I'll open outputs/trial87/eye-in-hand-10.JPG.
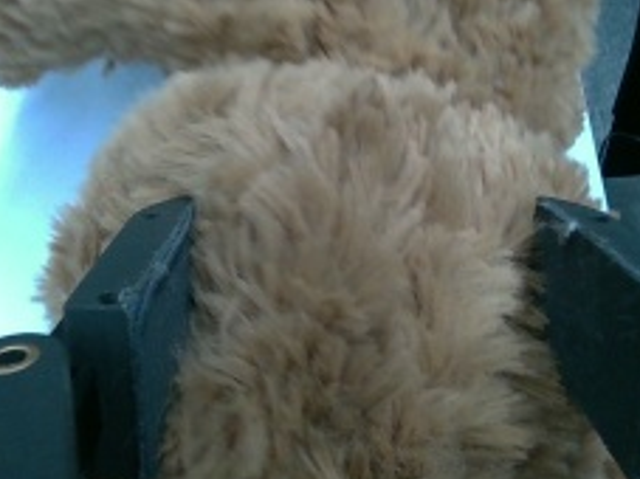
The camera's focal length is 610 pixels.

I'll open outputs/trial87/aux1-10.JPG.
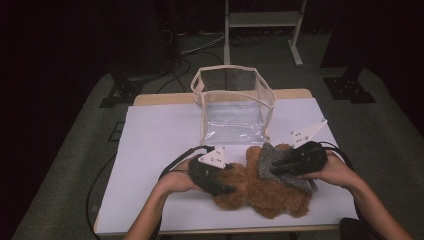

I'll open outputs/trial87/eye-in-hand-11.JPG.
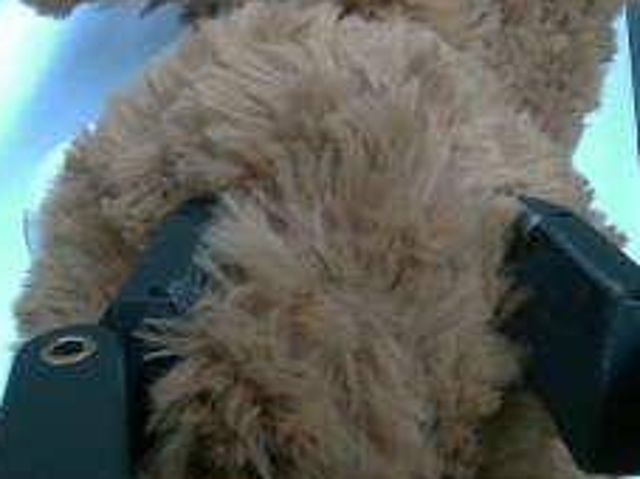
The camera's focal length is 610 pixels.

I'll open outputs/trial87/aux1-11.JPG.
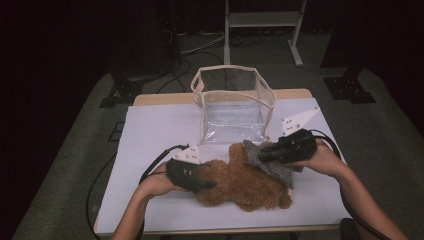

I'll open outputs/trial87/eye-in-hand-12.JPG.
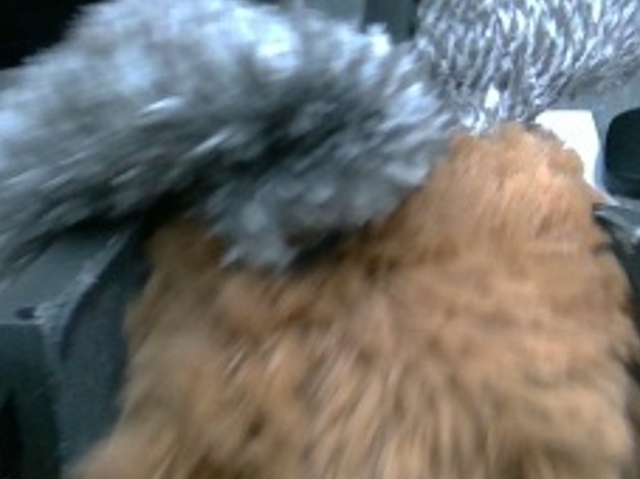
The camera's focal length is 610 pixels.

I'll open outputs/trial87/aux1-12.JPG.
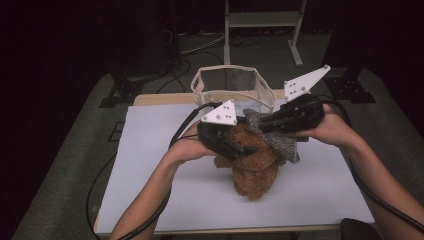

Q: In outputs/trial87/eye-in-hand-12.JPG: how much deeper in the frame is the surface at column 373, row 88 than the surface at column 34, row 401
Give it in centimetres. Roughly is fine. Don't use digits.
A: Two centimetres
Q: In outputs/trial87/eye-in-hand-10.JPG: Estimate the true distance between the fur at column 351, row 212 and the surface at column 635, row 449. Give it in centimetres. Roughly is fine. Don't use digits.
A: Five centimetres
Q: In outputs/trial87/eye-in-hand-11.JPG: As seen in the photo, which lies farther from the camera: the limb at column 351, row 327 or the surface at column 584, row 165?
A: The surface at column 584, row 165
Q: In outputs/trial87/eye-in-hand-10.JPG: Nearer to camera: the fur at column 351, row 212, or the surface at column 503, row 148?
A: The fur at column 351, row 212
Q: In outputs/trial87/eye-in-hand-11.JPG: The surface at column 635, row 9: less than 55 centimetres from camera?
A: No
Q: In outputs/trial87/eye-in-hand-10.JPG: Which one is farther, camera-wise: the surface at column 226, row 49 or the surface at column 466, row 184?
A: The surface at column 226, row 49
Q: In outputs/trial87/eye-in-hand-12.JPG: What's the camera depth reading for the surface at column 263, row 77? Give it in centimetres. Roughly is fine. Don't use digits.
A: Nine centimetres
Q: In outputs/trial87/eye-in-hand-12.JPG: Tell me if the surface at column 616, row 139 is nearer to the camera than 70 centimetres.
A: Yes
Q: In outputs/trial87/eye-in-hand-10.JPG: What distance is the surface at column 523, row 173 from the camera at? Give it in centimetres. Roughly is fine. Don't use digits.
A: Twelve centimetres
